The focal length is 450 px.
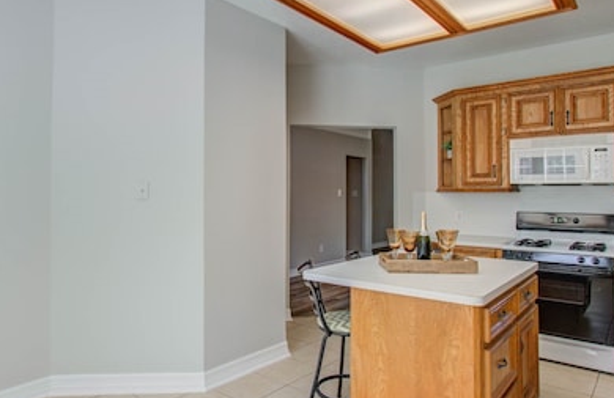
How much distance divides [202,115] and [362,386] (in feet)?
6.14

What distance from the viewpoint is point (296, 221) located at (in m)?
6.76

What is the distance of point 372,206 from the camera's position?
8.91 m

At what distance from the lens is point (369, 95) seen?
4706 millimetres

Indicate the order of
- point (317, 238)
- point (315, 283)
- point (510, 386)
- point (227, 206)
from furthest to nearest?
point (317, 238), point (227, 206), point (315, 283), point (510, 386)

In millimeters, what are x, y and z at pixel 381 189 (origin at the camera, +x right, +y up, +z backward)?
(1517, 211, -9550)

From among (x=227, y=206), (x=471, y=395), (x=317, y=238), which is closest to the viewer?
(x=471, y=395)

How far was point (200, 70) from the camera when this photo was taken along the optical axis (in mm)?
2906

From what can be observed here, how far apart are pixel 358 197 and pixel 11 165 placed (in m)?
6.69

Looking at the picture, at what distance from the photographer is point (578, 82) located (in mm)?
3670

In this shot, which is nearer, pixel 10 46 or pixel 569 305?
pixel 10 46

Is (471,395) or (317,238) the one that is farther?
(317,238)

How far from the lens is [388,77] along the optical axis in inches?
186

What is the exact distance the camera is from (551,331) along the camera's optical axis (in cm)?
354

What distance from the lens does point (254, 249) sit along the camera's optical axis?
3.33 m

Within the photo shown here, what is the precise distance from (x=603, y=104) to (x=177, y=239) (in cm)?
331

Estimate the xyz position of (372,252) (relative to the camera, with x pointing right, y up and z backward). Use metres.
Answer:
(1.19, -0.99, -8.63)

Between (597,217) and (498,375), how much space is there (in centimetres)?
244

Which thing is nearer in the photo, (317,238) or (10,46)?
(10,46)

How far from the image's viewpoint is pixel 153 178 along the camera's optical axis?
2.86m

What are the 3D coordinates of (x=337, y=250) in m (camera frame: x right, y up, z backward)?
(0.49, -0.87, -7.73)

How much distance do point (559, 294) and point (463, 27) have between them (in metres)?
2.07

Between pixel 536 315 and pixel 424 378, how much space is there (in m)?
0.99
